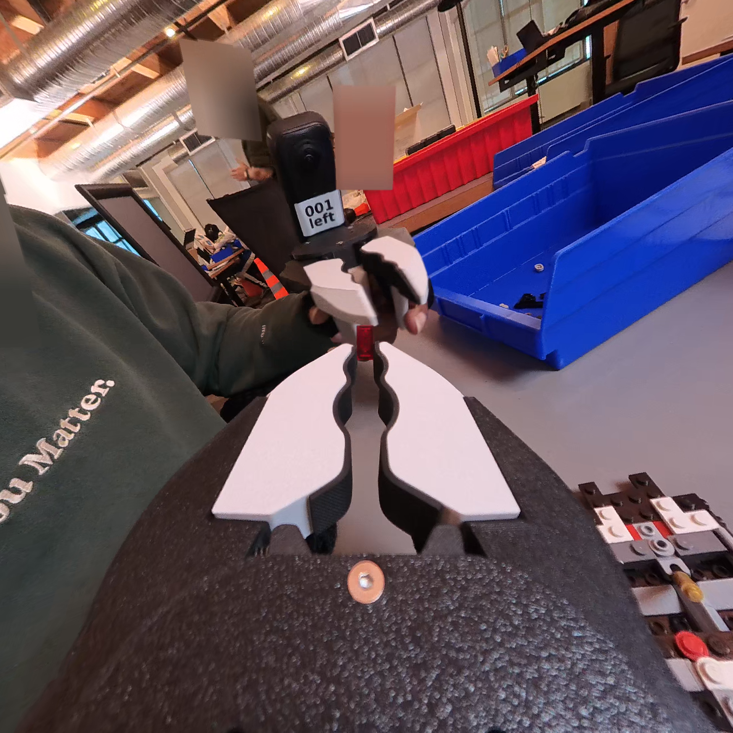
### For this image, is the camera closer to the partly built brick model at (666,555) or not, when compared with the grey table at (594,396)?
Yes

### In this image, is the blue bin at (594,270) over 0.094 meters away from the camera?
Yes

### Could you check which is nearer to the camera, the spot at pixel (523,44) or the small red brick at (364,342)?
The small red brick at (364,342) is the nearer one.

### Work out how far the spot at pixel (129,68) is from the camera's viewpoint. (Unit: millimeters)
Estimated at 3493 millimeters.

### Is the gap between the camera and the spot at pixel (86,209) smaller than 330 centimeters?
No

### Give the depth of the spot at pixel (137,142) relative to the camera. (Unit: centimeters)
I'd say 470 centimeters.

